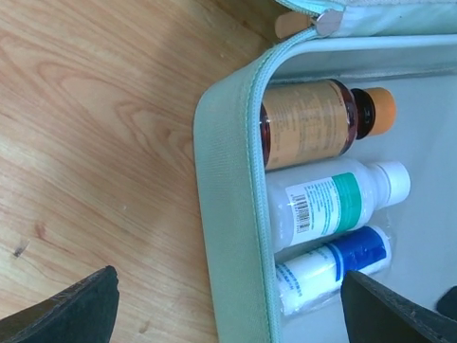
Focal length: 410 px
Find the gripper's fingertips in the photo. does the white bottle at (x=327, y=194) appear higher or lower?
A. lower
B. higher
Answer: B. higher
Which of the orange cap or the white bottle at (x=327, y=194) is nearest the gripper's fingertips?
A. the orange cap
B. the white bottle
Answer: B. the white bottle
